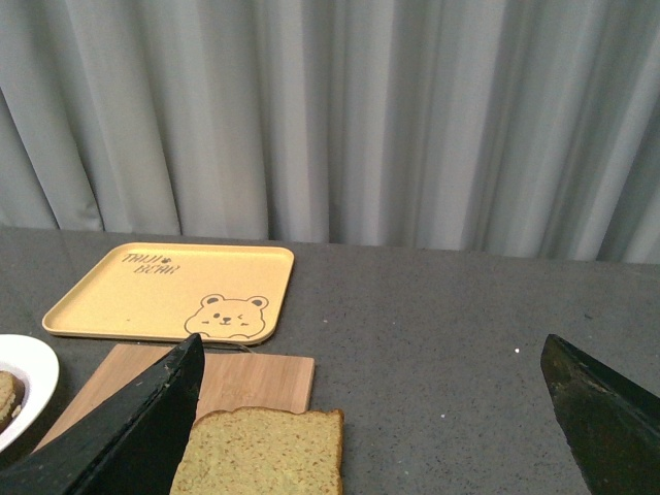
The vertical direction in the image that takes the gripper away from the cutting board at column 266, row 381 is up.
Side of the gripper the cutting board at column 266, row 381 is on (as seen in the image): left
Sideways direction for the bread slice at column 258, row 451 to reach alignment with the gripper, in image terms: right.
